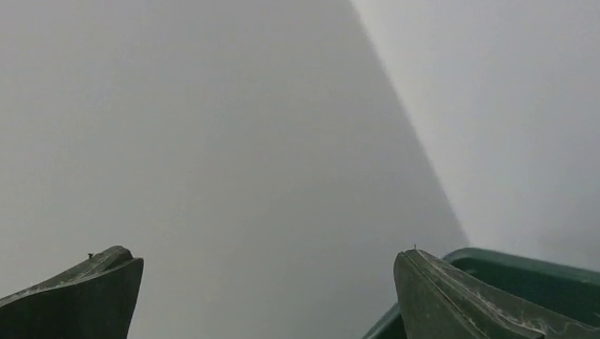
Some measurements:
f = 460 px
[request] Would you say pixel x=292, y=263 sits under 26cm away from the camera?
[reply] No
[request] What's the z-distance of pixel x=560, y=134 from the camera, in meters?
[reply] About 0.347m
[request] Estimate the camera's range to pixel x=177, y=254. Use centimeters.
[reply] About 38.9cm
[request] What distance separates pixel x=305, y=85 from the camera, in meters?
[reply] About 0.428m
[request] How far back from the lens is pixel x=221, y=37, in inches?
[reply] About 15.4in
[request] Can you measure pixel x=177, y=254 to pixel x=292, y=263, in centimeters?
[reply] About 11.3cm
